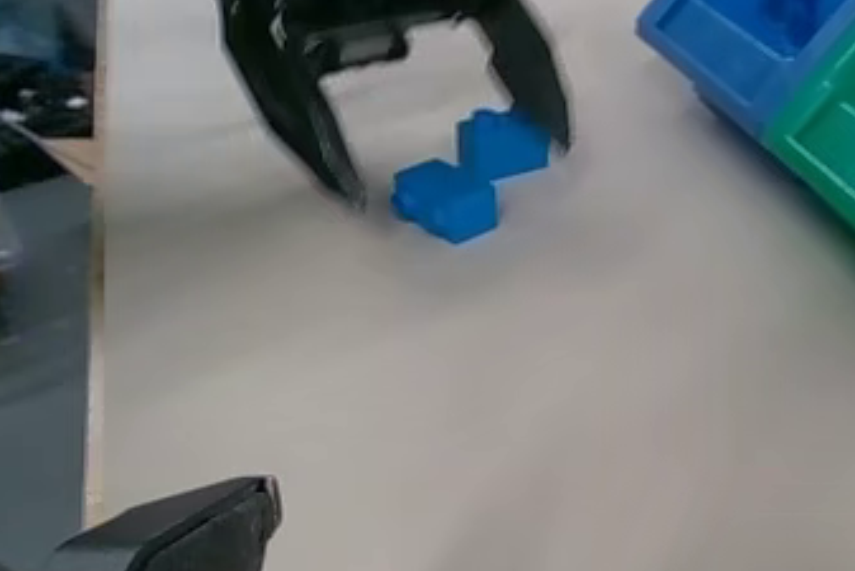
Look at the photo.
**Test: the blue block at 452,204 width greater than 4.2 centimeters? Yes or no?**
no

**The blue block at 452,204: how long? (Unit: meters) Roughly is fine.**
0.04 meters

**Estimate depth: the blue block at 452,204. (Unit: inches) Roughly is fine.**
12 inches

